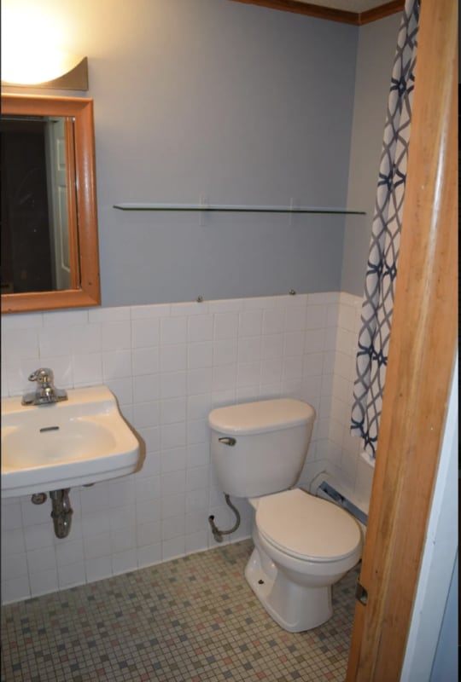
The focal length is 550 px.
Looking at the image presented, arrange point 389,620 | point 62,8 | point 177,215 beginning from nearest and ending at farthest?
point 389,620, point 62,8, point 177,215

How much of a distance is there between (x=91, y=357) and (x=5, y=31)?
149cm

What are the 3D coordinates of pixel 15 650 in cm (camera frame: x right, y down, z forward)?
(-77, 110, 196)

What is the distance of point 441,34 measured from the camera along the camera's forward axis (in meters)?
0.81

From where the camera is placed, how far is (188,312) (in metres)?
2.24

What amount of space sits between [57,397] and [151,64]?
1.24 m

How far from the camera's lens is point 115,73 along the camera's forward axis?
1.91 metres

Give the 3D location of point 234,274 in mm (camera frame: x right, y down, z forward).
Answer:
(16, -277, 2305)

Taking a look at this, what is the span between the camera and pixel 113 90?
1.92m

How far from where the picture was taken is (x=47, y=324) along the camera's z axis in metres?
1.98

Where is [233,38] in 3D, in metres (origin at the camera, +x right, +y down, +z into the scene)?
(0.01, -1.14, 2.08)

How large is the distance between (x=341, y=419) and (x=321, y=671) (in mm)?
1057

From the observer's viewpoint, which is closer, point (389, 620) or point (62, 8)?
point (389, 620)

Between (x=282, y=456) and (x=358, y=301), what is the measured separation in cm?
76

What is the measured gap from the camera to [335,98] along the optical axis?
2318mm

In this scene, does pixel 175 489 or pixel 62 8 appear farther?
pixel 175 489

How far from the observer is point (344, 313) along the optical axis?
254 cm

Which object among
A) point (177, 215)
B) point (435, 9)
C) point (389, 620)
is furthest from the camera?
point (177, 215)

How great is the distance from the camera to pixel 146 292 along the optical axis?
215cm

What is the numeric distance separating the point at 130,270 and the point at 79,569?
1268mm

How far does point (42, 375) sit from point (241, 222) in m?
0.99

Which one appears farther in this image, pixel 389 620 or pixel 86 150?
pixel 86 150

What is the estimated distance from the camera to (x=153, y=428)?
2.30 m
